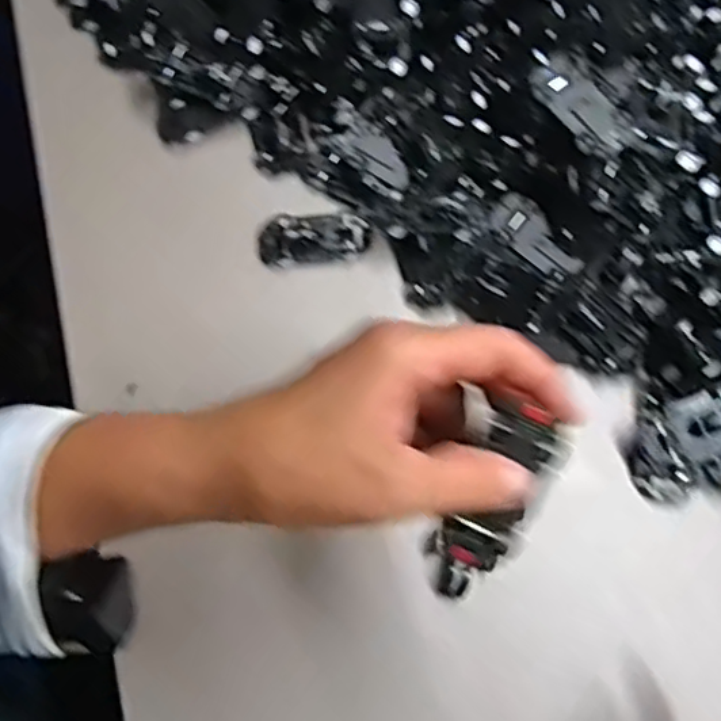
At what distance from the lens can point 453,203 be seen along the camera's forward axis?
1.454ft

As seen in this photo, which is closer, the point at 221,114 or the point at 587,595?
the point at 587,595

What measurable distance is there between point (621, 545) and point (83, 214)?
0.353m

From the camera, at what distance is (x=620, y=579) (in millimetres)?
427

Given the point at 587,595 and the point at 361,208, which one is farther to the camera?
the point at 361,208

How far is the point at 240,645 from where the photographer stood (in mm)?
417

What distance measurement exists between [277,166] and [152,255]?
3.73 inches

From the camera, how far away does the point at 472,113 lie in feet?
1.492

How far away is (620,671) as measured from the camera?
15.99 inches

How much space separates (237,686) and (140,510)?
0.171m

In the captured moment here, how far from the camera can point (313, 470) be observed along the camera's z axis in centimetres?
27.1

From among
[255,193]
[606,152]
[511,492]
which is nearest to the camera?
[511,492]

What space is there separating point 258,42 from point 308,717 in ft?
1.240

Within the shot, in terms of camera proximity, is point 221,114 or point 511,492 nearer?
point 511,492

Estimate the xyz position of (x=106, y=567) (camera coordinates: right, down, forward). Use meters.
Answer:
(-0.110, 0.086, 0.340)

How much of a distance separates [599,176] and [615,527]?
0.189 m

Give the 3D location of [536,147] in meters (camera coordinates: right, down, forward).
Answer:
(0.102, -0.126, 0.440)

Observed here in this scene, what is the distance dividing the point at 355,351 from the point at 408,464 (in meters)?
0.045

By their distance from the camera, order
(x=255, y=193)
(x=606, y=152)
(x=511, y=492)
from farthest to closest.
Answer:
(x=255, y=193)
(x=606, y=152)
(x=511, y=492)

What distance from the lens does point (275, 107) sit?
0.471 meters

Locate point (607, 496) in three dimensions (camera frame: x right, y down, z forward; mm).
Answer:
(130, 68, 434)

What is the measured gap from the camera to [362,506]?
0.273 m

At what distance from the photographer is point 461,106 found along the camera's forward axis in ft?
1.494
